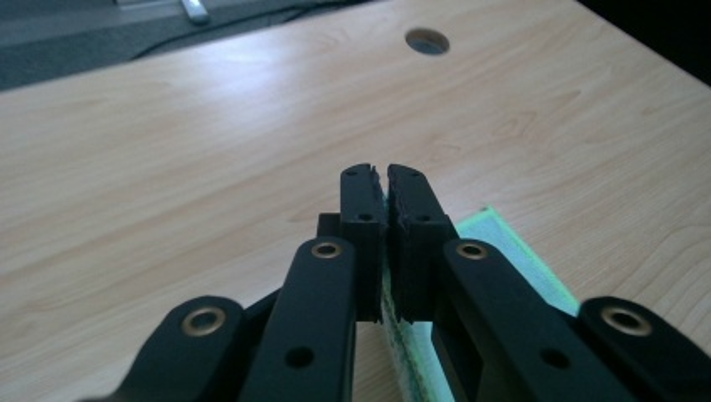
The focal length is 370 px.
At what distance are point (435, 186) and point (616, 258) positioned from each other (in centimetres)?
14.1

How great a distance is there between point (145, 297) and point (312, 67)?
0.238 metres

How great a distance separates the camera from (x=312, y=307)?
0.200 feet

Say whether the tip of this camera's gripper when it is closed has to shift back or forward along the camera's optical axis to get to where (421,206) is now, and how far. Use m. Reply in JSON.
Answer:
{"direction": "back", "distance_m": 0.020}

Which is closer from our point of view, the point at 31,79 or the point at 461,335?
the point at 461,335

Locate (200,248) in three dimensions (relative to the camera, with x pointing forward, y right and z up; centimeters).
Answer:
(23.2, -9.9, -3.0)

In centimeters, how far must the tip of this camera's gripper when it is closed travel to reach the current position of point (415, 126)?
22.0

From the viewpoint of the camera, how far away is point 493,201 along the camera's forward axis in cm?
28.0

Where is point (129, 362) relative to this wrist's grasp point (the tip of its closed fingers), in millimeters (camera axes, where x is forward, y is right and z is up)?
(86, -126, -91)

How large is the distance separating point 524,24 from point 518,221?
0.286 meters

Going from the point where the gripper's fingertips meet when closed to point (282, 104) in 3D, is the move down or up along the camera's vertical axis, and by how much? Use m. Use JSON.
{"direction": "up", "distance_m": 0.078}

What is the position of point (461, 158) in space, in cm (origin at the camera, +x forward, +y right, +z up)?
(30.1, 8.8, 3.6)

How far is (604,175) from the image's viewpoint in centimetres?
31.0

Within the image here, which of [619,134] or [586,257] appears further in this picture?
[619,134]

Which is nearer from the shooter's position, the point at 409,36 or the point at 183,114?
the point at 183,114

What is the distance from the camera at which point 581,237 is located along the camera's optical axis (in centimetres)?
27.1

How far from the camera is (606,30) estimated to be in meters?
0.442

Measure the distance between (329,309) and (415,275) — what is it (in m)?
0.030

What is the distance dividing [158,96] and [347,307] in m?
0.307

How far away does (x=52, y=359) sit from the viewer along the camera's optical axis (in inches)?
7.49

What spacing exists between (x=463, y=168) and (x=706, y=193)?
0.714 feet

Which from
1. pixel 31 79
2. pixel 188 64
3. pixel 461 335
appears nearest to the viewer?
pixel 461 335

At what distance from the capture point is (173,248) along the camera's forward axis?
23.0 cm

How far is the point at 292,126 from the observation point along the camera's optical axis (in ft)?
0.979

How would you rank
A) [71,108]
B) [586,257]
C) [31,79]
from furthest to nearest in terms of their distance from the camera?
[31,79] > [71,108] > [586,257]

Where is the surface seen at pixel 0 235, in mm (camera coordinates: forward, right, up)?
(223, -218, -21)

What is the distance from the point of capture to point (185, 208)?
0.247 metres
